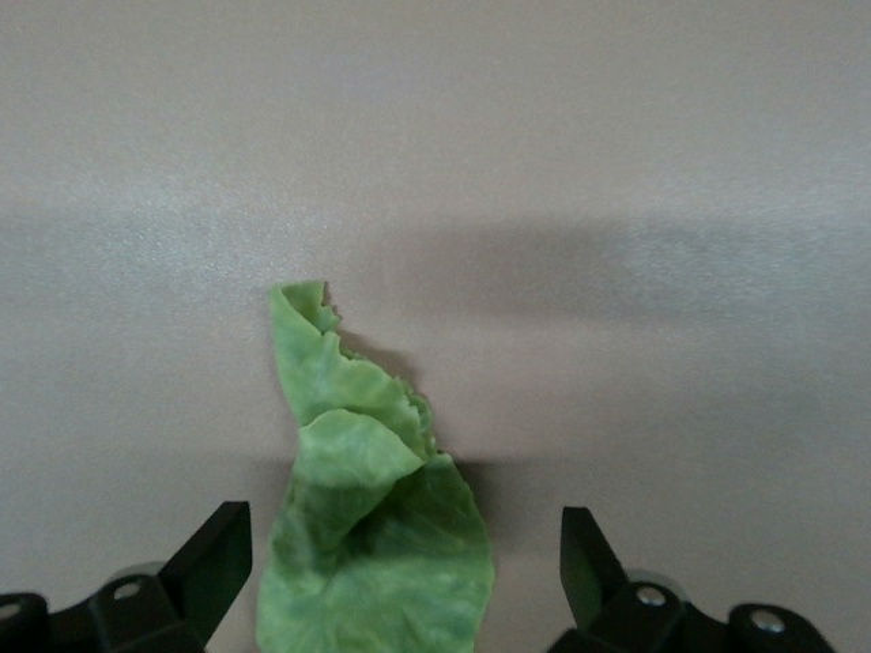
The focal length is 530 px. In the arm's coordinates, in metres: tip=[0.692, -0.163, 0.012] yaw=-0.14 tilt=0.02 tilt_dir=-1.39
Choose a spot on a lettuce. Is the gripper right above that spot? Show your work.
Lettuce: pixel (379, 565)
Spot straight below the gripper: (406, 531)
Offset right in the picture ≈ -0.009 m
Offset up in the picture ≈ -0.011 m
Picture right, in the arm's axes = (cos(yaw), sin(yaw)) = (cos(-0.14), sin(-0.14)) = (0.990, -0.140)
Picture up, in the arm's axes = (-sin(yaw), cos(yaw)) = (0.140, 0.990)
Move = offset right * picture right + offset up * picture up = -0.009 * (0.990, -0.140) + (-0.011) * (0.140, 0.990) = (-0.010, -0.010) m
New position = tip + move = (0.692, -0.163) + (-0.010, -0.010) = (0.682, -0.173) m
Distance to move = sqrt((-0.010)^2 + (-0.010)^2) = 0.014 m
Lined up (within 0.02 m)? 0.014 < 0.02, so yes
